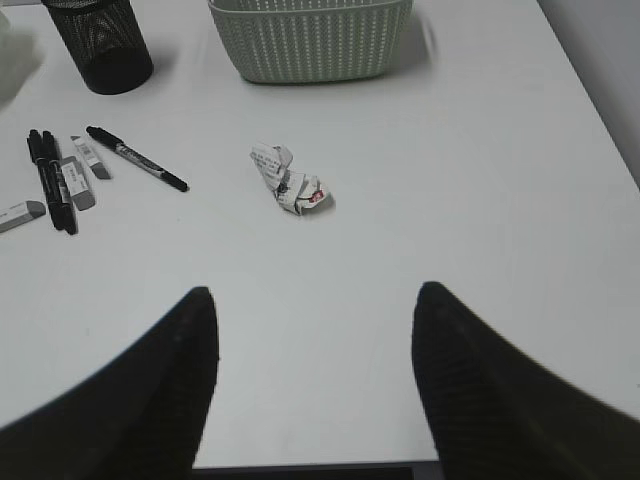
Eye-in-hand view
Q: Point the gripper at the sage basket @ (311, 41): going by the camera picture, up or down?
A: up
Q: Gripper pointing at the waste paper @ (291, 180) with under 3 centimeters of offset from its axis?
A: nope
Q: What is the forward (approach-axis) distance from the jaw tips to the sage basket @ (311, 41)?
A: 40.3 centimeters
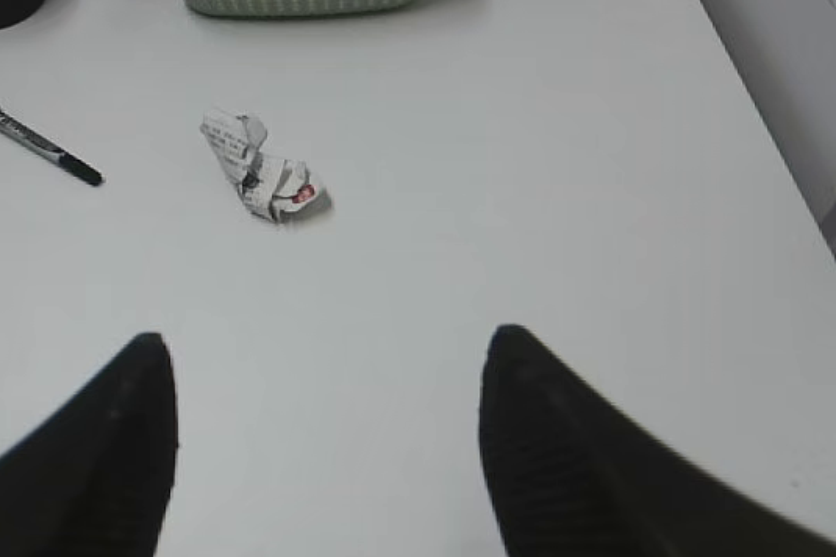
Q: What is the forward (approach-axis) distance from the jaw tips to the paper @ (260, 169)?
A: 29.9 centimeters
